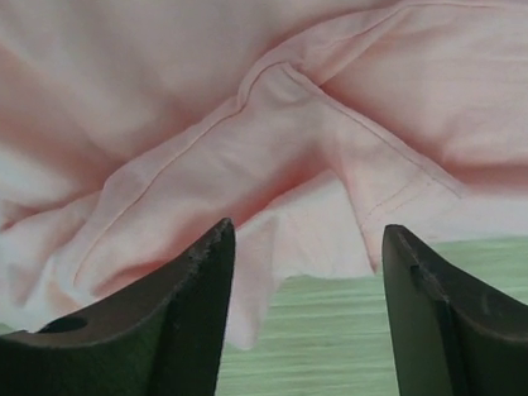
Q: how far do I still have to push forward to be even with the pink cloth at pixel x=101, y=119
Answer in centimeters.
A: 7.7 centimeters along the approach axis.
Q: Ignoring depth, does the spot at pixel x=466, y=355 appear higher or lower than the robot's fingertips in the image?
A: In the image, the spot at pixel x=466, y=355 appears lower than the robot's fingertips.
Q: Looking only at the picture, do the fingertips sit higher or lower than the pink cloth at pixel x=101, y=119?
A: In the picture, the fingertips appear lower than the pink cloth at pixel x=101, y=119.
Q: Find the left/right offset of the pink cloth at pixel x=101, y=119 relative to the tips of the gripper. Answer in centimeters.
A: Should be 9.4 centimeters left.
